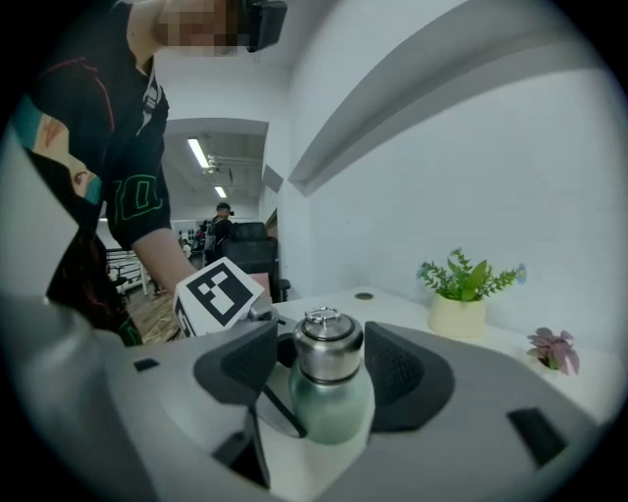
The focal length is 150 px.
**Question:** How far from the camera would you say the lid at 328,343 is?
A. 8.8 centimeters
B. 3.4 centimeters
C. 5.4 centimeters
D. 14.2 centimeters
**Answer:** A

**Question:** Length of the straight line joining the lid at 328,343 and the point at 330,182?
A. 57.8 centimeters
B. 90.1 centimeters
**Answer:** B

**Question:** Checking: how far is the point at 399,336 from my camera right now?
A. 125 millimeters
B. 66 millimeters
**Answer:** B

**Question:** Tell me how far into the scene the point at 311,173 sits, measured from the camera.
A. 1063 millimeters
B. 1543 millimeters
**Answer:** A

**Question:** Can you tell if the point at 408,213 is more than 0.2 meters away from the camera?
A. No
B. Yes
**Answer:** B

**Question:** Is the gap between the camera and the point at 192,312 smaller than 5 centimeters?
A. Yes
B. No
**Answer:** B

